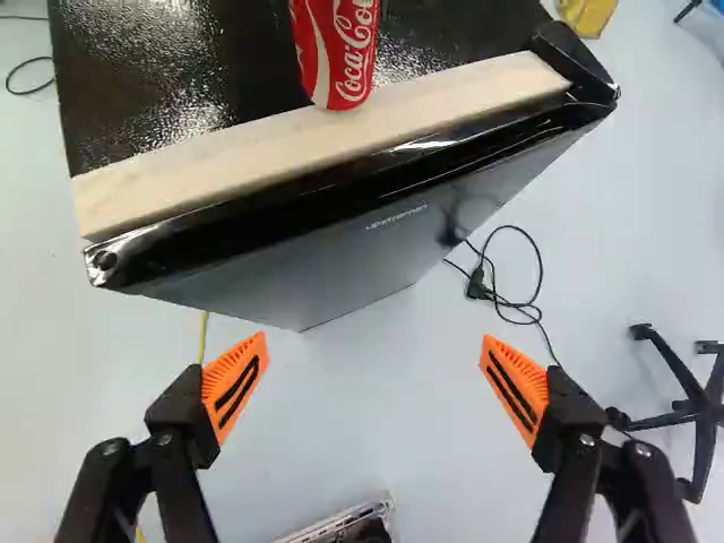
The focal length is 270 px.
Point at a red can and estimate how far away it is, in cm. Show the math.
Pixel: (336, 51)
Edges: (296, 55), (375, 55)
Apparent size = 375 - 296 = 79 px
Actual size ≈ 5.4 cm
Distance from the camera = focal length × actual size / apparent size = 270 × 5.4 / 79 = 18.5 cm
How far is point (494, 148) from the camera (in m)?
0.259
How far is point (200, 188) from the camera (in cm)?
20.5
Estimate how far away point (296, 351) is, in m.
0.908
